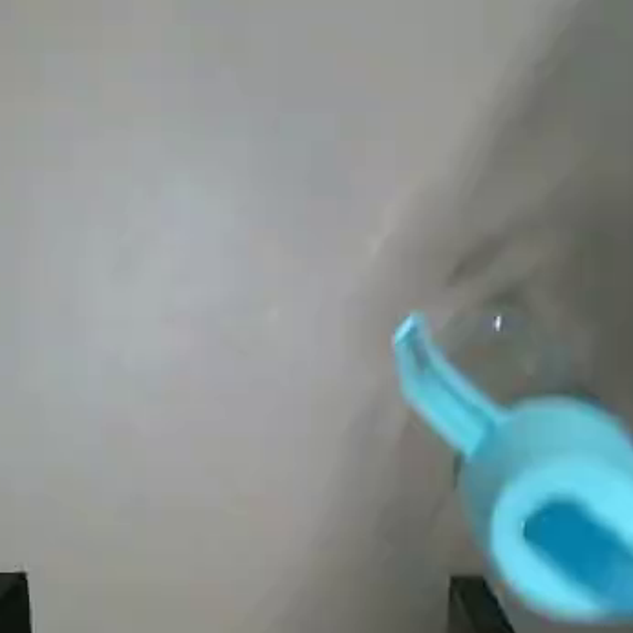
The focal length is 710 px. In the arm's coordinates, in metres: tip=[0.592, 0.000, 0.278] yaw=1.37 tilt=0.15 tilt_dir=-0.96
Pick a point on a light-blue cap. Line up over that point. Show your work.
Light-blue cap: at (560, 525)
Where the gripper would land: (325, 330)
Offset right in the picture: about 0.096 m
Offset up in the picture: about -0.034 m
Picture right, in the arm's axes = (cos(yaw), sin(yaw)) = (cos(1.37), sin(1.37)) = (0.199, 0.980)
Picture up, in the arm's axes = (-sin(yaw), cos(yaw)) = (-0.980, 0.199)
Move = offset right * picture right + offset up * picture up = 0.096 * (0.199, 0.980) + (-0.034) * (-0.980, 0.199) = (0.052, 0.087) m
Goal = tip + move = (0.592, 0.000) + (0.052, 0.087) = (0.644, 0.087) m
Distance to move = sqrt(0.052^2 + 0.087^2) = 0.101 m
Lined up already (within 0.02 m)? 0.101 >= 0.02, so no
